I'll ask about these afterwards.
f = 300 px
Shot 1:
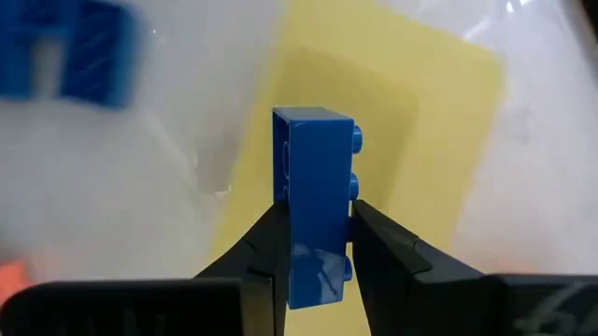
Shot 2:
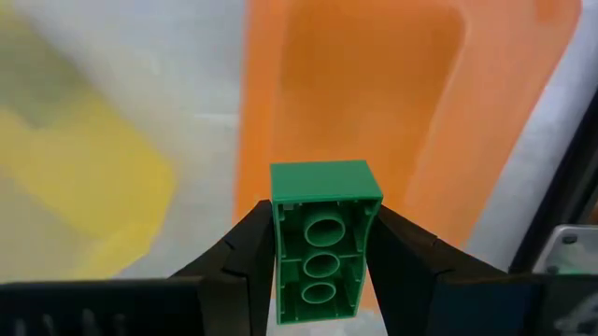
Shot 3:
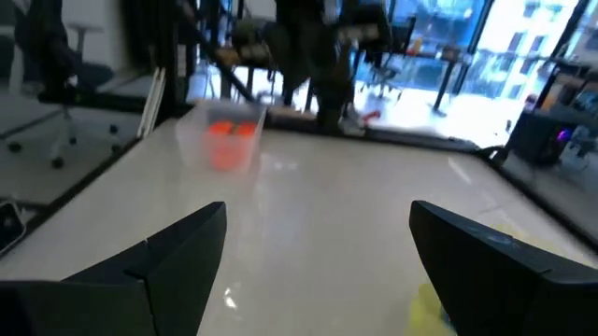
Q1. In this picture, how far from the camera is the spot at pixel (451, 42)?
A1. about 402.2 cm

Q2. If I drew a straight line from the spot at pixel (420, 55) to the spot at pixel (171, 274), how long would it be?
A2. about 447.7 cm

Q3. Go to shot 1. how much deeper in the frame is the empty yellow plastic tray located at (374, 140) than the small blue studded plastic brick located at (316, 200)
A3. about 13.3 cm

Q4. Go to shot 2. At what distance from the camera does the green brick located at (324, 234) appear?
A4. about 9.9 cm

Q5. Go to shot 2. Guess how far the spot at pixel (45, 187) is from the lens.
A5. about 24.1 cm

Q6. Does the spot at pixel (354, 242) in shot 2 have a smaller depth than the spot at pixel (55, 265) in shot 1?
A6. yes

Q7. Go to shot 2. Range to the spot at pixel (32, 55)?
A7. about 19.9 cm

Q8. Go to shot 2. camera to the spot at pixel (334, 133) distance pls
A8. about 21.1 cm

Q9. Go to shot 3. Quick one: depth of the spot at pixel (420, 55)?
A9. about 396.6 cm

